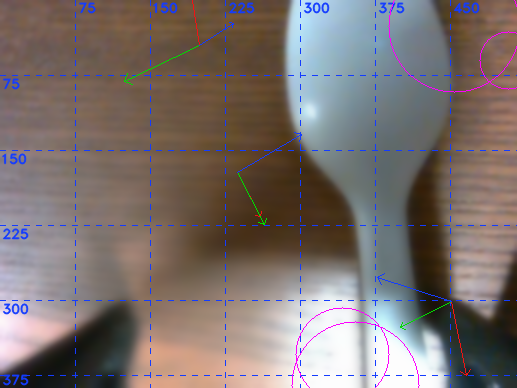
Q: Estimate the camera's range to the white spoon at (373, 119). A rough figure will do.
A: 0.07 meters.
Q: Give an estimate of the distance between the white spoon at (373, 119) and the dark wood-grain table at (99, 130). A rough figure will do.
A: 0.06 meters.
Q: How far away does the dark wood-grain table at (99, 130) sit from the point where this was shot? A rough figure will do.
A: 0.09 meters.
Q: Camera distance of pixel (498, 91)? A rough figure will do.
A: 0.08 meters.
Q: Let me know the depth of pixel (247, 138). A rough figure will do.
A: 0.08 meters.
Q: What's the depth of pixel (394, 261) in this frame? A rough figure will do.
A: 0.08 meters.
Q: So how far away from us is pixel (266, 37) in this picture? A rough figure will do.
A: 0.08 meters.
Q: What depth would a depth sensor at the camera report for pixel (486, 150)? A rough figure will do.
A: 0.08 meters.
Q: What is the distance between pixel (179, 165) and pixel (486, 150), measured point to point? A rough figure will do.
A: 0.07 meters.
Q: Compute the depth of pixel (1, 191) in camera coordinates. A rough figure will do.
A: 0.09 meters.
